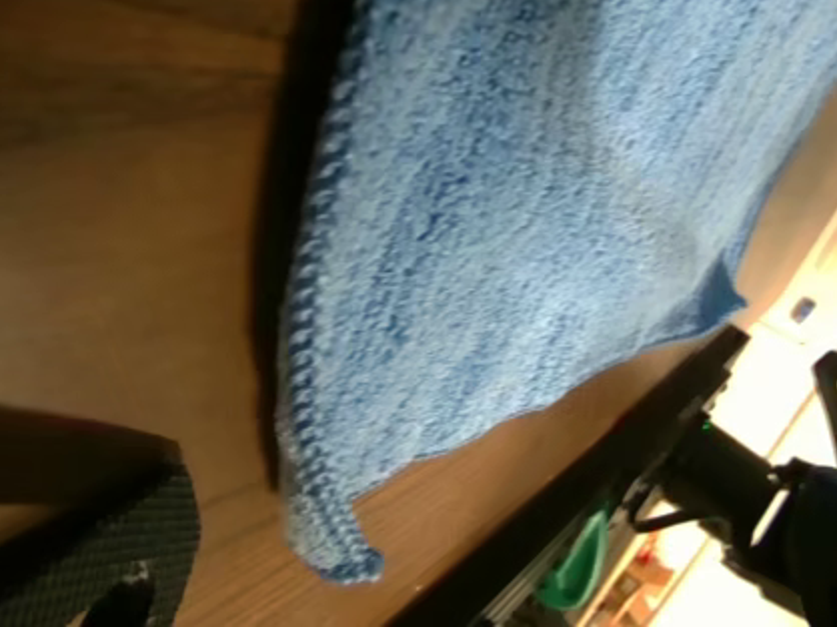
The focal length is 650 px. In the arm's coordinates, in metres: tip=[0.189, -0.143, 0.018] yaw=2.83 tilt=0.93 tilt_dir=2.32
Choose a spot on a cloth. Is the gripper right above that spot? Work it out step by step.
Cloth: pixel (603, 49)
Going straight down, the gripper lands at: (330, 369)
Offset right in the image ≈ 0.073 m
Offset up in the image ≈ 0.028 m
Image right, in the arm's axes = (cos(yaw), sin(yaw)) = (cos(2.83), sin(2.83)) = (-0.952, 0.307)
Image up, in the arm's axes = (-sin(yaw), cos(yaw)) = (-0.307, -0.952)
Move = offset right × image right + offset up × image up = 0.073 × (-0.952, 0.307) + 0.028 × (-0.307, -0.952) = (-0.078, -0.004) m
Goal = tip + move = (0.189, -0.143) + (-0.078, -0.004) = (0.111, -0.147) m
Length of the move = √((-0.078)² + (-0.004)²) = 0.078 m
Lined up (within 0.02 m)? 0.078 ≥ 0.02, so no
